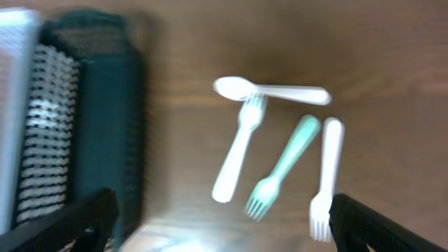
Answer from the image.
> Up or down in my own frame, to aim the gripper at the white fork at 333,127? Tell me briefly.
Move down.
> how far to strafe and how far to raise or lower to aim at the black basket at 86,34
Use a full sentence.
The alignment correction needed for the black basket at 86,34 in the gripper's own frame is 18.3cm left and 5.6cm up.
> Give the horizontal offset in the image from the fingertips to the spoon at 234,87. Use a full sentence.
The lateral move that lines the hand up with the spoon is 1.6cm right.
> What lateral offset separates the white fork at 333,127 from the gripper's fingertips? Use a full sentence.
Laterally, the white fork at 333,127 lies away from the gripper tips by 15.5cm right.
